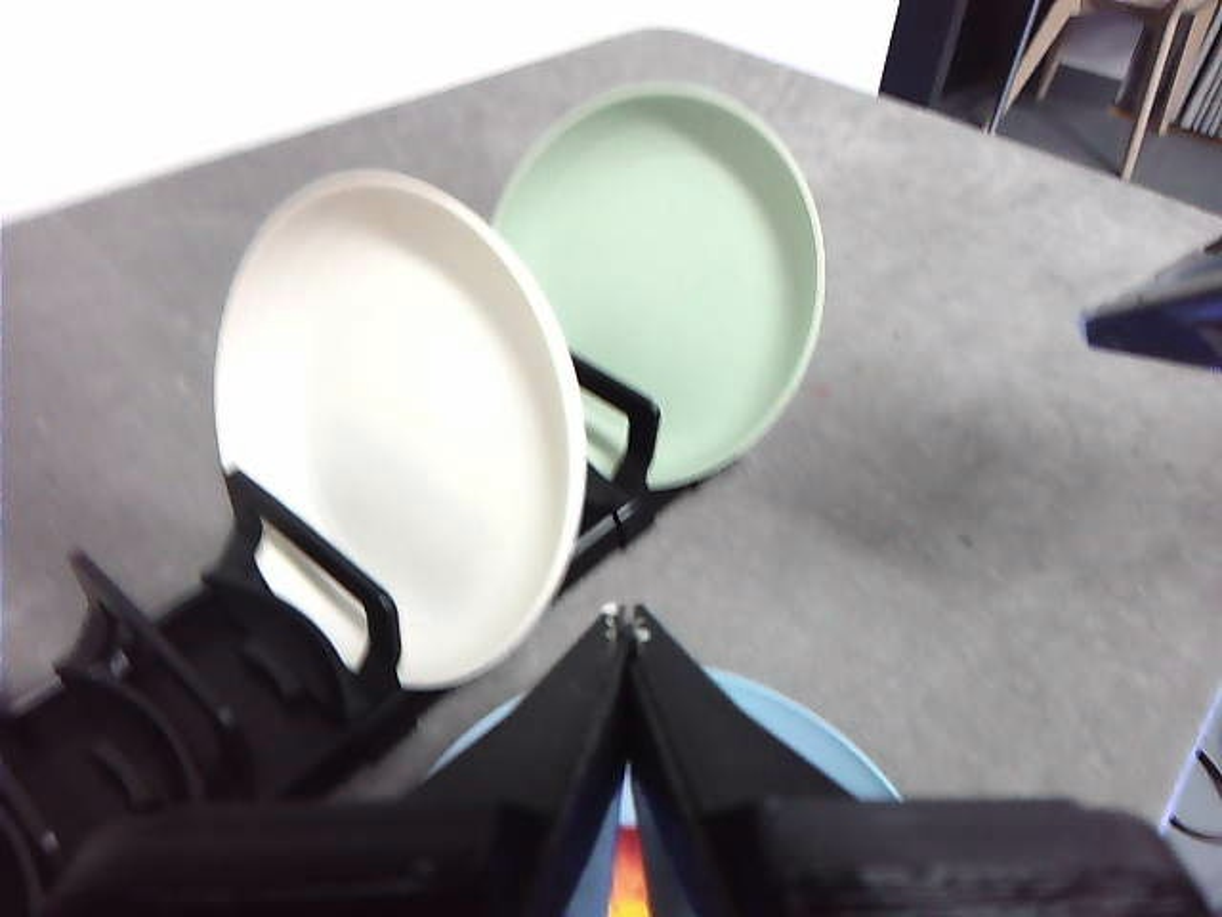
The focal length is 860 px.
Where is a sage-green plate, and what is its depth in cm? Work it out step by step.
Pixel: (659, 218)
Endpoints: (591, 103), (777, 415)
Size in pixels = √((777 - 591)² + (415 - 103)²) = 363 px
Real size ≈ 18.6 cm
Depth = focal length · real size / size in pixels = 860 · 18.6 / 363 = 44.1 cm
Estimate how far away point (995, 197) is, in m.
0.746
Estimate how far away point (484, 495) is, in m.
0.342
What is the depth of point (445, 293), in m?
0.340
